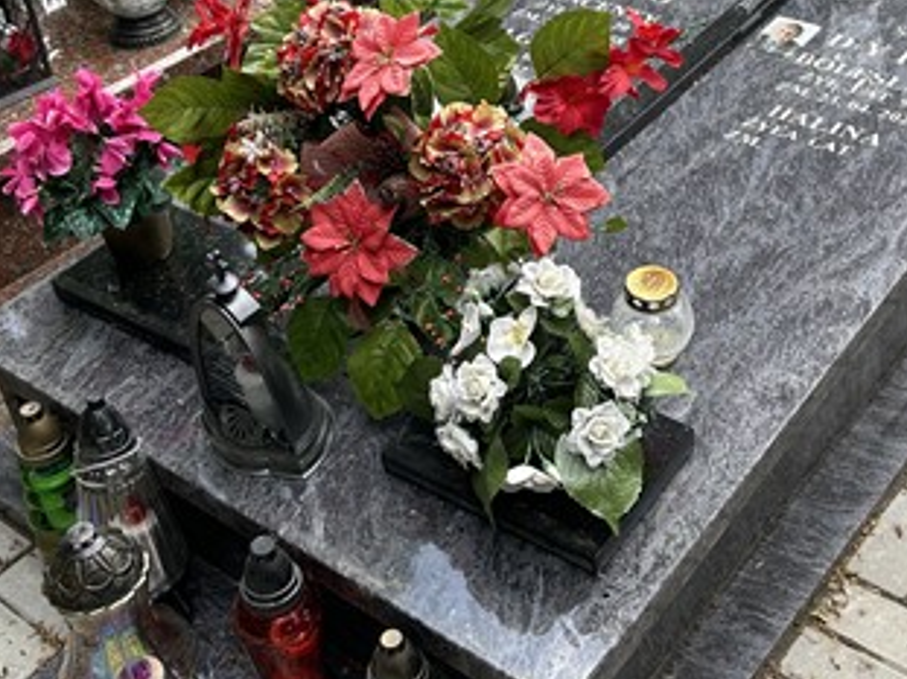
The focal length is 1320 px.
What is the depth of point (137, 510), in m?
1.768
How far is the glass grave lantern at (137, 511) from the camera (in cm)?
182.9
